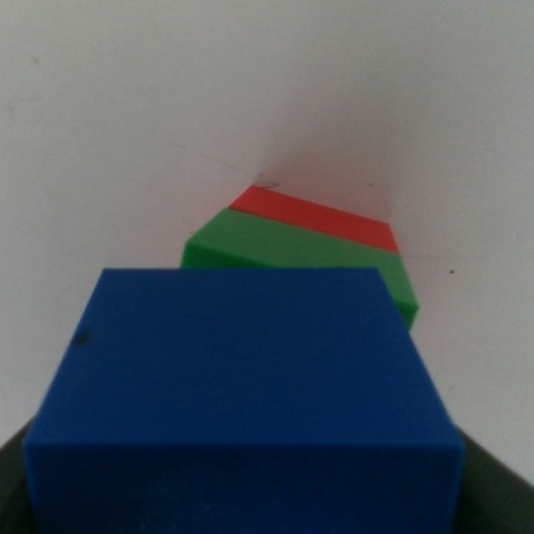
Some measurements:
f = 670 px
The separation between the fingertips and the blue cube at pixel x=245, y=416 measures 0.025 meters.
